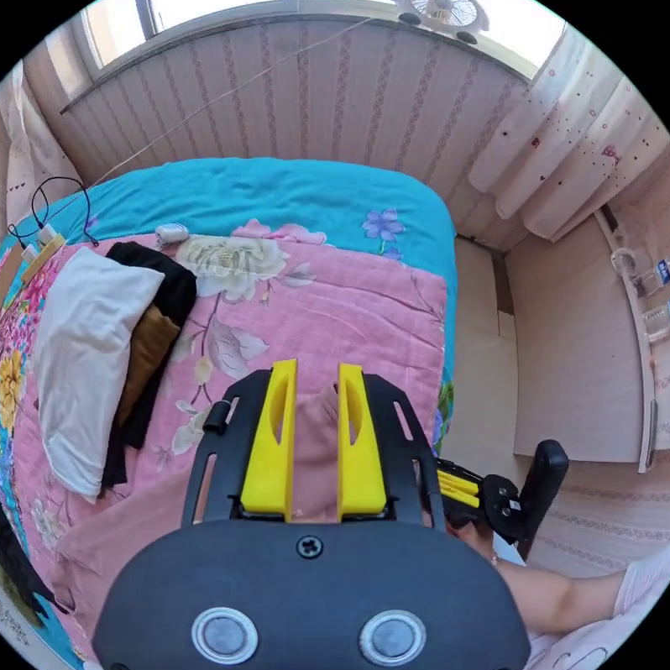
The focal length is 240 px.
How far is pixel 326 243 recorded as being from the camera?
1.268 feet

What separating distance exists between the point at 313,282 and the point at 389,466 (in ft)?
1.050

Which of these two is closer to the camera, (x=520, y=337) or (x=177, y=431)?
(x=177, y=431)

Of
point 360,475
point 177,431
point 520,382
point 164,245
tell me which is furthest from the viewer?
point 520,382

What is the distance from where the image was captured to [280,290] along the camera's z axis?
0.353m

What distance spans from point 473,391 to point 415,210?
95.4 centimetres

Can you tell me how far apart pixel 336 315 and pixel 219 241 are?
0.250 meters

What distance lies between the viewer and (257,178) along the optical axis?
42.4cm

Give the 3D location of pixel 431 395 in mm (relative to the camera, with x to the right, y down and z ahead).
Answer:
(141, 83, 317)

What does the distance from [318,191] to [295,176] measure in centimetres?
6.7

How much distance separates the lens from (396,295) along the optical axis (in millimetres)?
358

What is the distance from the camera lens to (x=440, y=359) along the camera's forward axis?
33.4 cm

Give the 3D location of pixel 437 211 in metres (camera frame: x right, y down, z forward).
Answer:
(0.214, -0.258, 0.434)

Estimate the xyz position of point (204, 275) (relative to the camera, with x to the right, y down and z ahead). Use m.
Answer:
(-0.211, -0.101, 0.345)

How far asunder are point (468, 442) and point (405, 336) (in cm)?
95.7

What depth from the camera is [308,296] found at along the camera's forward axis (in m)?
0.352

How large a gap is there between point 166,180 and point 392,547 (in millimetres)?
723

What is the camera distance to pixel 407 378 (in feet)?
1.049

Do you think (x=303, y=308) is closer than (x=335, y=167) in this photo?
Yes

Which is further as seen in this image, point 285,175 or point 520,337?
point 520,337

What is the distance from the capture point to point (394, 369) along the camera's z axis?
12.71 inches

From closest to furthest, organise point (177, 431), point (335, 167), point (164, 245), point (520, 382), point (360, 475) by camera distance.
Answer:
point (360, 475) → point (177, 431) → point (164, 245) → point (335, 167) → point (520, 382)

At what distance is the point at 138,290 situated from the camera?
262 mm
